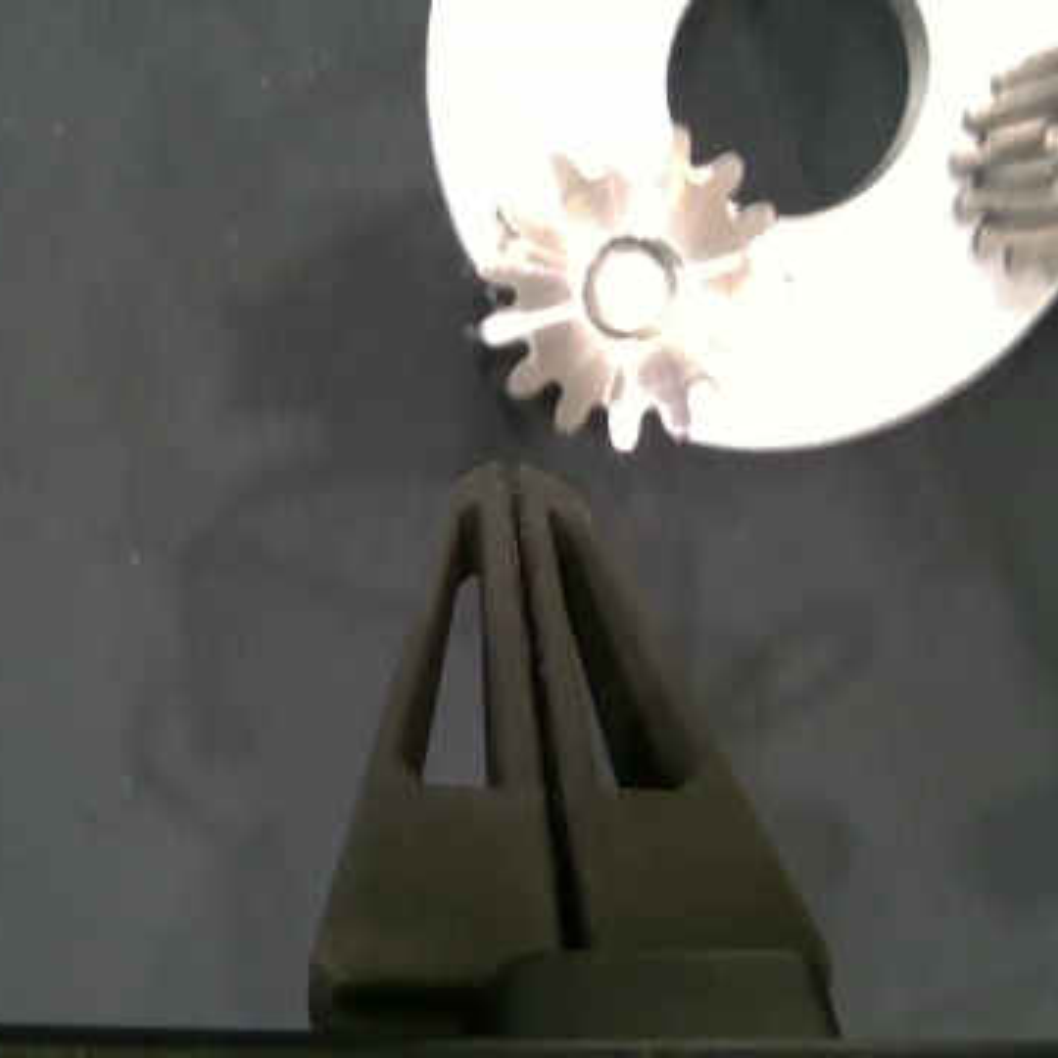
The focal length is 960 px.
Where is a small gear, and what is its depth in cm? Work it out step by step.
Position in the image: (618, 268)
Edge pixels: (558, 422), (651, 178)
Size in the image = sqrt((651 - 558)^2 + (422 - 178)^2) = 261 px
Actual size ≈ 4.2 cm
Distance = focal length * actual size / size in the image = 960 * 4.2 / 261 = 15.4 cm
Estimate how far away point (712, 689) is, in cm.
21.1
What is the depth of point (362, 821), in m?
0.077
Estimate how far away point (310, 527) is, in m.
0.193
